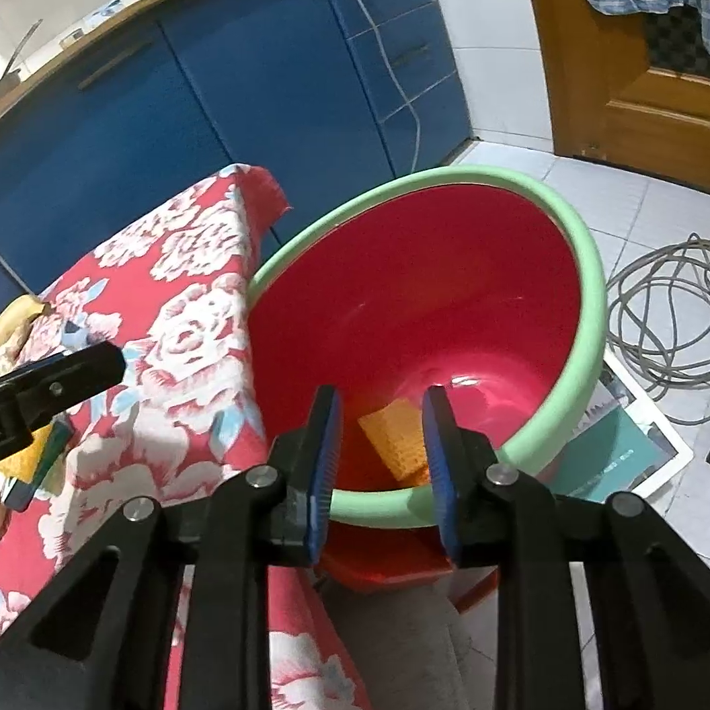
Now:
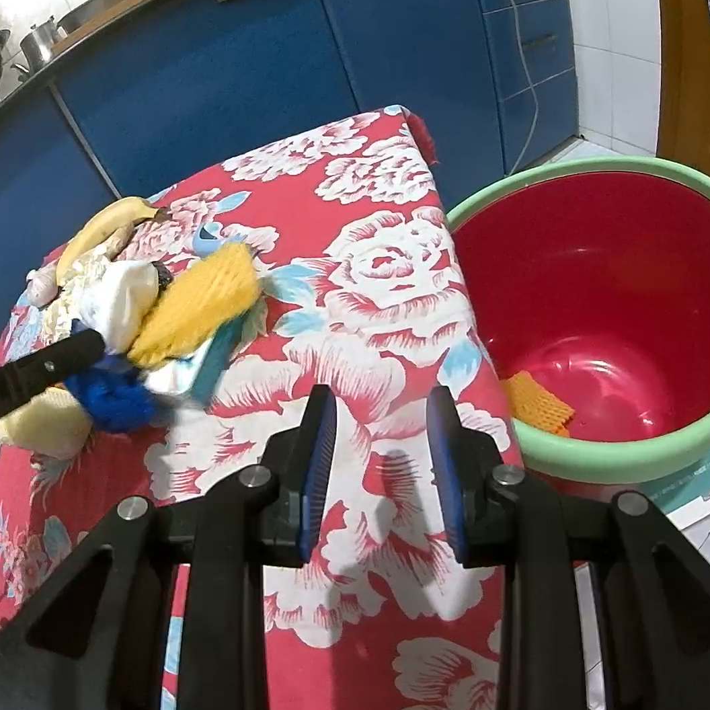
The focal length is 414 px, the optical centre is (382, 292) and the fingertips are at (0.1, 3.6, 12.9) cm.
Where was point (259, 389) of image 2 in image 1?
[100, 462]
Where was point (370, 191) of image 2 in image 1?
[188, 265]
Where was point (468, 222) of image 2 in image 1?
[282, 274]
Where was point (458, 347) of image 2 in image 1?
[225, 413]
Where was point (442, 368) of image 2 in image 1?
[213, 433]
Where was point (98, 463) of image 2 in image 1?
[12, 535]
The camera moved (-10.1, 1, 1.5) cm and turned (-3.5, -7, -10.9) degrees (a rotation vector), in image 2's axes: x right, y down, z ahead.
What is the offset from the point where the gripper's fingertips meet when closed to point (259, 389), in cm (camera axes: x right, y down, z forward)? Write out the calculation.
Match in image 1: (100, 462)
Lens distortion: too large to triangulate
Depth ~ 20.8 cm
Right of the camera ~ -6.5 cm
Down from the camera ~ 5.1 cm
Offset = (right, down, depth) - fingertips = (-6.5, 5.1, 20.8) - (0.1, 3.6, 12.9) = (-6.6, 1.5, 7.9) cm
Between the fingers? no
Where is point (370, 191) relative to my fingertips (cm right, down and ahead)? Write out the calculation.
Match in image 1: (188, 265)
Lens distortion: too large to triangulate
Depth ~ 31.0 cm
Right of the camera ~ -1.0 cm
Down from the camera ~ -7.7 cm
Offset = (right, down, depth) - fingertips = (-1.0, -7.7, 31.0) - (0.1, 3.6, 12.9) = (-1.1, -11.3, 18.1) cm
Between the fingers? no
